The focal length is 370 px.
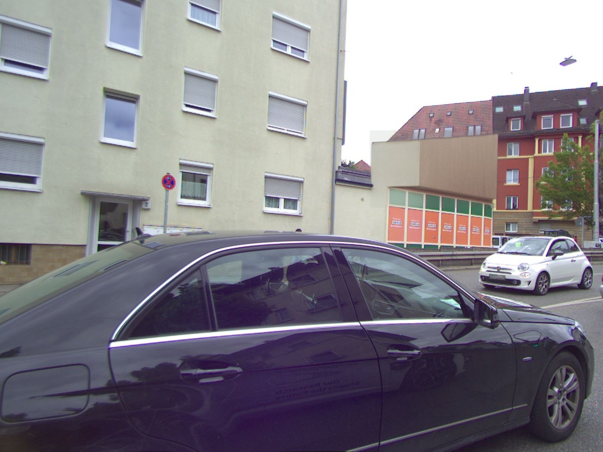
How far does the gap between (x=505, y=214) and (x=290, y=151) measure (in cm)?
4076

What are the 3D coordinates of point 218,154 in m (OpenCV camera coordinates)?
(-2.78, -2.30, 12.79)

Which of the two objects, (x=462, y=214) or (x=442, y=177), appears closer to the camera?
(x=462, y=214)

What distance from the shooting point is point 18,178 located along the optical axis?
10.5m

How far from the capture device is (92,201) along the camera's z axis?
11368mm

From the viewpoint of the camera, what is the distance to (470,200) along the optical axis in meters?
19.4

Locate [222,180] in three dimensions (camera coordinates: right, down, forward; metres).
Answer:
(-2.66, -1.49, 12.86)

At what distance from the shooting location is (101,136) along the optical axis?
37.1 ft

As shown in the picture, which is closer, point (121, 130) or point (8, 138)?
point (8, 138)

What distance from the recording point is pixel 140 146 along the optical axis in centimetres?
1167

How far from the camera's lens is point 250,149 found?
525 inches

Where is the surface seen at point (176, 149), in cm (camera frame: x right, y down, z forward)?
(-394, -233, 1216)

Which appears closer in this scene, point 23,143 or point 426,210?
point 23,143

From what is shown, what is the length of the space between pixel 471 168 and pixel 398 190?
3576cm

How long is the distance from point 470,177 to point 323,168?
45.0 metres

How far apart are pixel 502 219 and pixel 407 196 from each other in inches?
1377

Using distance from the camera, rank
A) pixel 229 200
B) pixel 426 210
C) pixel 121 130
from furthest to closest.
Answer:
pixel 426 210 > pixel 121 130 > pixel 229 200

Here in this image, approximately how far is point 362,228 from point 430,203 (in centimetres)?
438

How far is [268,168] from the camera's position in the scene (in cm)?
1370

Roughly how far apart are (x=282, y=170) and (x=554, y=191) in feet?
71.5

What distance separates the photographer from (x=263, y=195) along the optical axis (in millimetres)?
13781

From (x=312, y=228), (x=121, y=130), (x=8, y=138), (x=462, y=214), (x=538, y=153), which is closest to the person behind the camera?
(x=8, y=138)

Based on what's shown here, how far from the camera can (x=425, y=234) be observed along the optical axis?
58.1 feet
